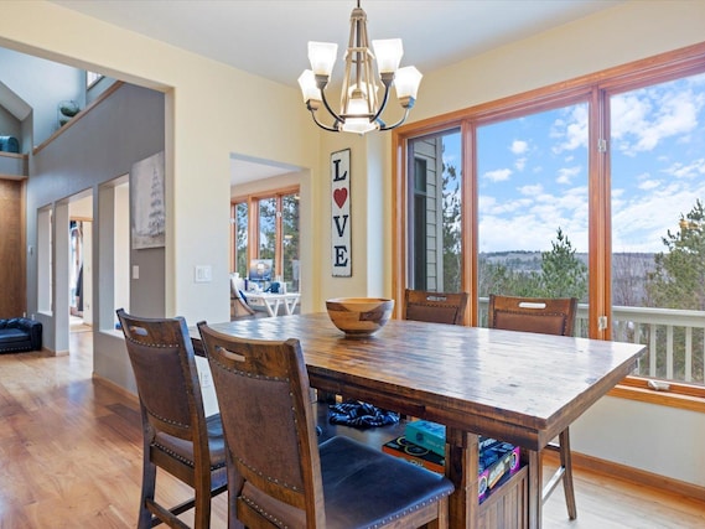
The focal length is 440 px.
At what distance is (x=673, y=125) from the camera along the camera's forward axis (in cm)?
237

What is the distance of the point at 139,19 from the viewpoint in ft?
8.83

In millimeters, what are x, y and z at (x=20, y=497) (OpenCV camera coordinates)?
(-1683, 1183, 2282)

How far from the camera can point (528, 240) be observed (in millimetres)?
2994

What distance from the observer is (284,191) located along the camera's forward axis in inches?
293

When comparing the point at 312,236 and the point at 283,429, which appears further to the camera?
the point at 312,236

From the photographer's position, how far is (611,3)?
7.84 feet

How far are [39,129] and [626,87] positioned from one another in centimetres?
793

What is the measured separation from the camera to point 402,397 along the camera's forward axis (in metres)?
1.10

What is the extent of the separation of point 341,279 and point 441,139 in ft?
4.70

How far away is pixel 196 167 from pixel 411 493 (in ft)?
9.02

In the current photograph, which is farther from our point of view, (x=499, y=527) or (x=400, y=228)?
(x=400, y=228)

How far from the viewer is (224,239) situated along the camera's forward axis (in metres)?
3.42

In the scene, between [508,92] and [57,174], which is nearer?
[508,92]

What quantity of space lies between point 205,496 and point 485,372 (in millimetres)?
970

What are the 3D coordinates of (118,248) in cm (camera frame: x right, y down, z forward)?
(-439, -30, 838)

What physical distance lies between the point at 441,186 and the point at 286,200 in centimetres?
445

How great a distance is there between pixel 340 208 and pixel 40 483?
8.80 ft

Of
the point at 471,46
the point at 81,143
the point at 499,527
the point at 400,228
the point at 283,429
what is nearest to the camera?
the point at 283,429

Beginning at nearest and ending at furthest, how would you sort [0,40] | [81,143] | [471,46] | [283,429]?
1. [283,429]
2. [0,40]
3. [471,46]
4. [81,143]

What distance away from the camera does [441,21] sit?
2.62 meters

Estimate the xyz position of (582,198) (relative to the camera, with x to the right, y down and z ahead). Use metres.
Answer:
(1.45, -0.41, 2.72)

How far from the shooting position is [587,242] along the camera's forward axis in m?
2.67
